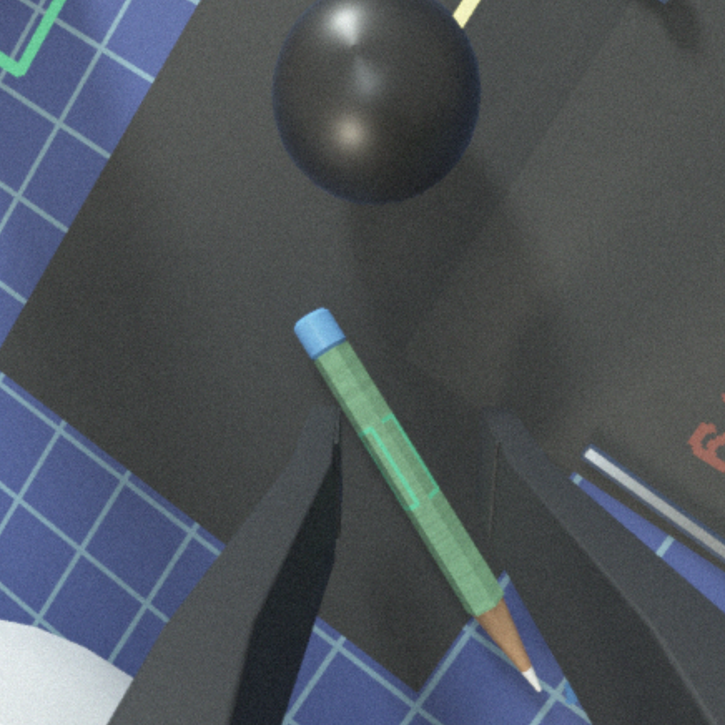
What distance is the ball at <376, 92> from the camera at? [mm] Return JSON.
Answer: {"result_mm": 103}
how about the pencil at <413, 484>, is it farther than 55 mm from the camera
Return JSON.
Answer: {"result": true}
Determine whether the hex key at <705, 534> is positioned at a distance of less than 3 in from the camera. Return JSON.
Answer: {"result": false}
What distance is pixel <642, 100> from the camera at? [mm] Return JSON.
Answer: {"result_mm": 133}
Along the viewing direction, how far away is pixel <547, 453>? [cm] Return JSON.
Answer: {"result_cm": 13.9}
